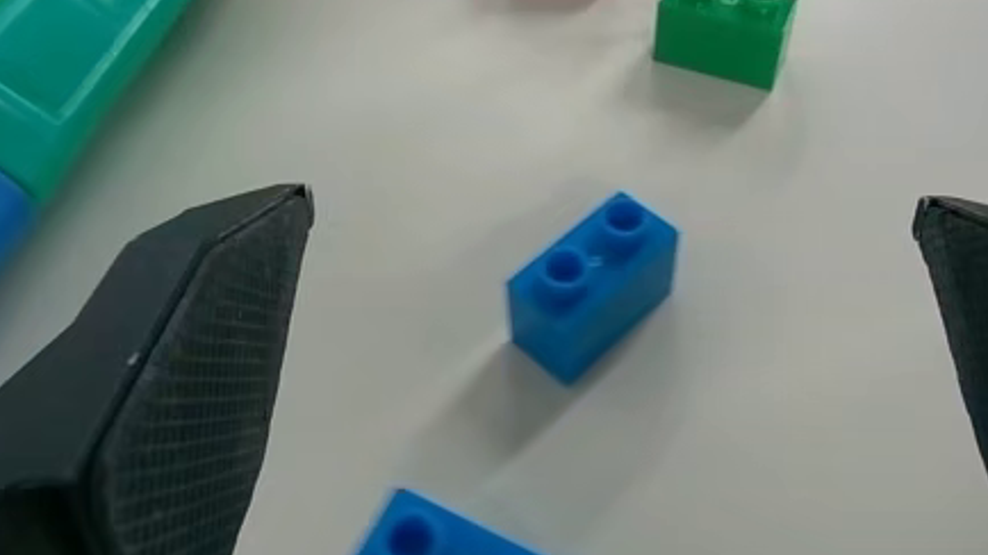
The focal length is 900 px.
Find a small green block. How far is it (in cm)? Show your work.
Pixel: (720, 26)
Edge pixels: (658, 7), (786, 40)
Size in the image = √((786 - 658)² + (40 - 7)²) = 132 px
Actual size ≈ 3.2 cm
Distance = focal length × actual size / size in the image = 900 × 3.2 / 132 = 21.8 cm
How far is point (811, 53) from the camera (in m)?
0.231
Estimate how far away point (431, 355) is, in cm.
17.4
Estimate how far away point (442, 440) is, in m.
0.163
